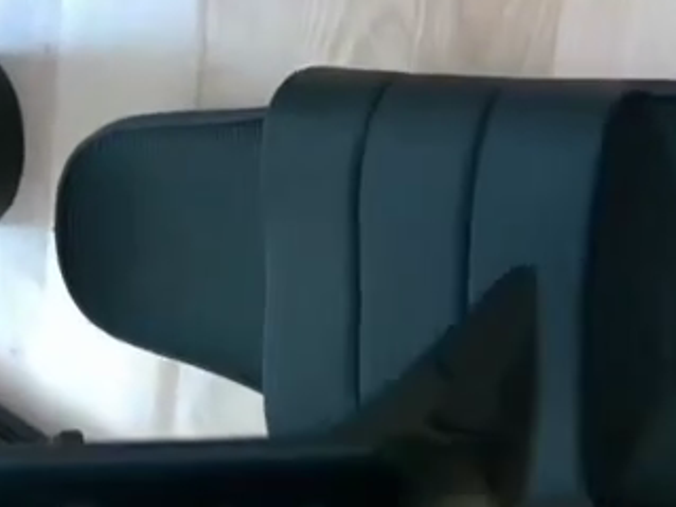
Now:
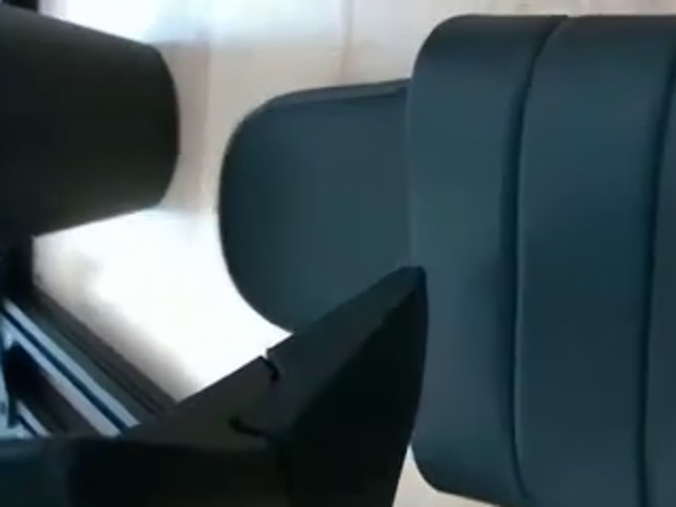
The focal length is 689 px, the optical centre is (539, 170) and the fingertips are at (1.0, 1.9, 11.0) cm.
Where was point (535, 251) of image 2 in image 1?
[374, 271]
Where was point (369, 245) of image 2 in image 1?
[220, 265]
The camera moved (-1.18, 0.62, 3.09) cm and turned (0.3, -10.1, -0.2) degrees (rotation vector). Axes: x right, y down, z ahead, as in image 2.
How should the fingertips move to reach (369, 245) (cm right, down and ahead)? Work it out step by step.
Match in image 1: (220, 265)
Lens distortion: small, but the shift is too small to rely on once the turn is undone
Depth by eye ≈ 18.3 cm
Right of the camera = (x − centre x) × depth / focal length = (369 − 539) × 18.3 / 689 = -4.5 cm
Down from the camera = (y − centre y) × depth / focal length = (245 − 170) × 18.3 / 689 = 2.0 cm
Offset = (right, down, depth) − fingertips = (-4.5, 2.0, 18.3) − (1.0, 1.9, 11.0) = (-5.5, 0.1, 7.3) cm
Would closing now pinch that exact spot? no
